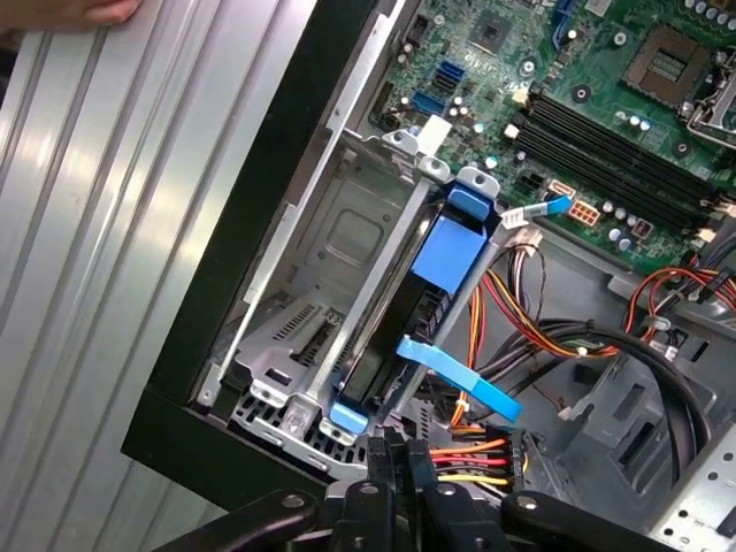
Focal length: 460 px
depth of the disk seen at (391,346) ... 0.20 metres.
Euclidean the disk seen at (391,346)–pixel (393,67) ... 0.20 metres.
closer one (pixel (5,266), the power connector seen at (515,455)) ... The power connector seen at (515,455).
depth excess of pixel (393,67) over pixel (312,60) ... 0.14 metres.
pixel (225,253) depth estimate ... 0.18 metres.
